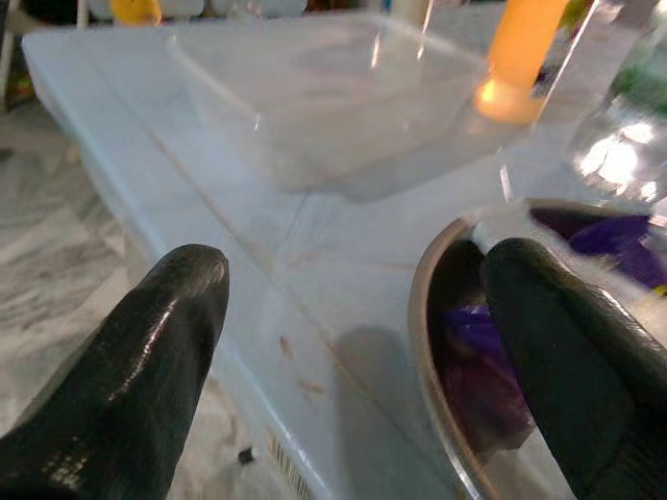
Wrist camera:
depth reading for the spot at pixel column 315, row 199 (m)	0.22
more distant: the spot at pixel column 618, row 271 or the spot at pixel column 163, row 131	spot at pixel column 163, row 131
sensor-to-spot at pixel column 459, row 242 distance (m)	0.15
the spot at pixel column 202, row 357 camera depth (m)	0.08
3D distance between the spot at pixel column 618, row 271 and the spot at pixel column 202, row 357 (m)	0.15
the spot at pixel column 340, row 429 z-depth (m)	0.13
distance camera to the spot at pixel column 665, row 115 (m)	0.21
